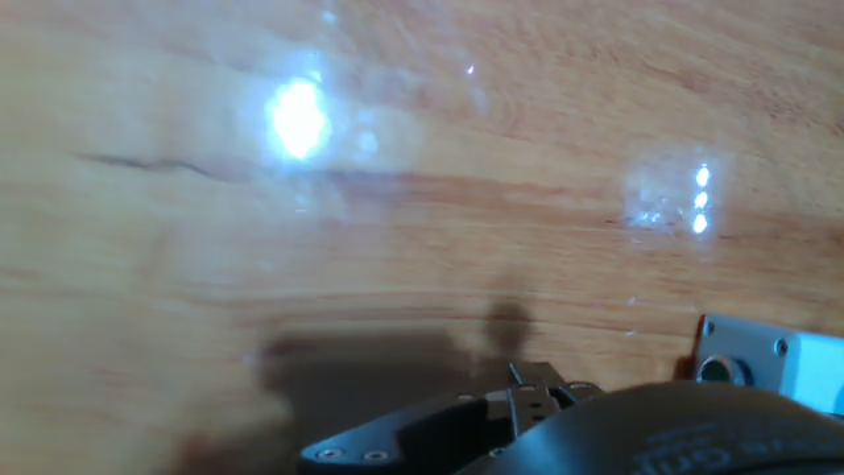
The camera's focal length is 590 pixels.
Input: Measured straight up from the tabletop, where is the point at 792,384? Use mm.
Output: 74 mm
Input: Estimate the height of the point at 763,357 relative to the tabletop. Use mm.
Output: 55 mm
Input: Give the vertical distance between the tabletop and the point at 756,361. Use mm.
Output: 51 mm
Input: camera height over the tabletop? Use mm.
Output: 314 mm
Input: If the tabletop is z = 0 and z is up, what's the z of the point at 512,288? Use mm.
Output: 0 mm
